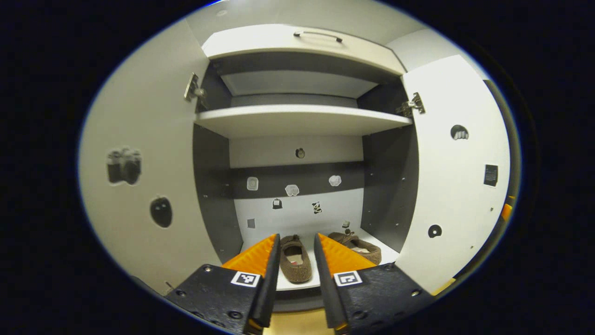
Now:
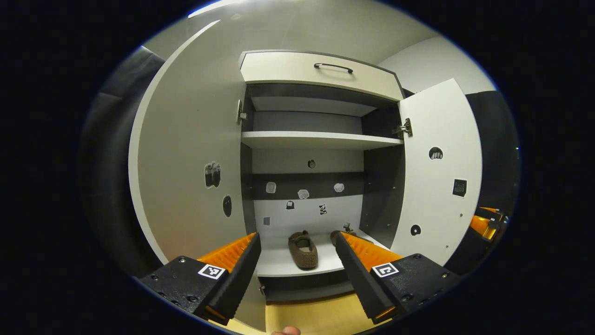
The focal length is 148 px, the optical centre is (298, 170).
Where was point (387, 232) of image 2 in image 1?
[397, 233]
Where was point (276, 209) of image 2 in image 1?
[261, 209]
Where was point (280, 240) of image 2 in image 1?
hidden
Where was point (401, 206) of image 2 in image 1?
[413, 202]
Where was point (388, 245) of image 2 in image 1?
[398, 249]
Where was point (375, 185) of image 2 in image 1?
[379, 176]
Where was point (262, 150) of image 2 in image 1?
[241, 140]
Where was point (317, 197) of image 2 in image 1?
[309, 193]
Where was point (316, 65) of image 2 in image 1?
[296, 33]
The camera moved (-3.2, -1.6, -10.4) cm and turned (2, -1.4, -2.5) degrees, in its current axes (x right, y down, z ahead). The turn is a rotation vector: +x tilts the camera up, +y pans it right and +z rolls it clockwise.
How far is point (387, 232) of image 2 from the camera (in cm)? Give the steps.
Same point in image 1: (397, 233)
Lens distortion: too large to triangulate
Depth ≈ 43.7 cm
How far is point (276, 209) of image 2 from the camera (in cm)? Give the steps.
Same point in image 1: (261, 209)
Lens distortion: too large to triangulate
Depth ≈ 58.7 cm
